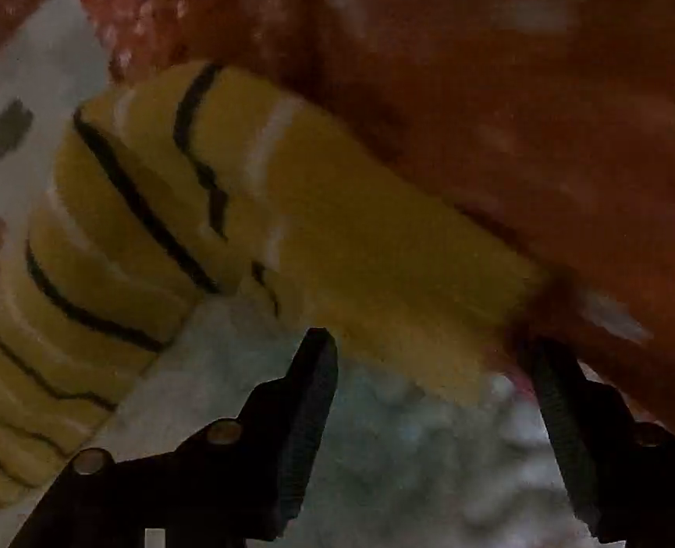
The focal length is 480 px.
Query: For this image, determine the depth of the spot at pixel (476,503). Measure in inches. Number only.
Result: 5.1
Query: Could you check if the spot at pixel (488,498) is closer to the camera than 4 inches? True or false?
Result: False.
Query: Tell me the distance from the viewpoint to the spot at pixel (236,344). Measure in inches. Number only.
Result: 7.4
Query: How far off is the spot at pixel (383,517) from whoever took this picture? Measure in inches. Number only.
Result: 5.5
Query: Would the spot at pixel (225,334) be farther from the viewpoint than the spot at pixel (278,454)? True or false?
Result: True.
